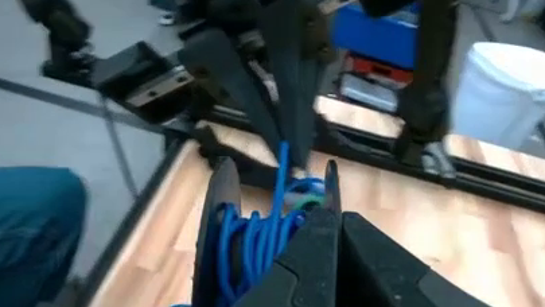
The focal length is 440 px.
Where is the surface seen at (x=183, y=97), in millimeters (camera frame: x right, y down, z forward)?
(-55, -35, 275)

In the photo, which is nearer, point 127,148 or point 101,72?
point 101,72

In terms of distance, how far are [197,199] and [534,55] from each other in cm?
173.3

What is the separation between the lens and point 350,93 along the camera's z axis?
2.23 m

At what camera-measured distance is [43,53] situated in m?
2.21

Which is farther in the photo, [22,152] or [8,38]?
[8,38]

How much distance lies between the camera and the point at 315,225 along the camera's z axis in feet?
0.31

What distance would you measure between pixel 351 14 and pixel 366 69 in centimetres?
34.4

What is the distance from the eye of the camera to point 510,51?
1.76m

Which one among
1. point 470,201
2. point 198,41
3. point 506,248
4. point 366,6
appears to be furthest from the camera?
point 470,201

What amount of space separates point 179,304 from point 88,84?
452mm

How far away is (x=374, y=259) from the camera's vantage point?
0.08m

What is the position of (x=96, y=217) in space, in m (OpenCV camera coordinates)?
(-0.604, 0.220, 1.529)

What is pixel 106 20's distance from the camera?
2549 millimetres

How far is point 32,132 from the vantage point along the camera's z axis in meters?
1.78

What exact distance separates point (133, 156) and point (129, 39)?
0.96 m

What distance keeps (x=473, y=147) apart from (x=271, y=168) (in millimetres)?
455

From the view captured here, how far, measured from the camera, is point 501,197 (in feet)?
2.40

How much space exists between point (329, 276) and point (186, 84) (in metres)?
0.22

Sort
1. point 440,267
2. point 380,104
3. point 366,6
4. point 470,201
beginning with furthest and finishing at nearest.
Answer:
point 380,104 → point 470,201 → point 440,267 → point 366,6

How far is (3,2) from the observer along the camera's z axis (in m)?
2.52

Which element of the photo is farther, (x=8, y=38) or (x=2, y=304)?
(x=8, y=38)

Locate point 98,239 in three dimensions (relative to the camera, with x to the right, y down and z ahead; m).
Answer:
(-0.570, 0.282, 1.465)
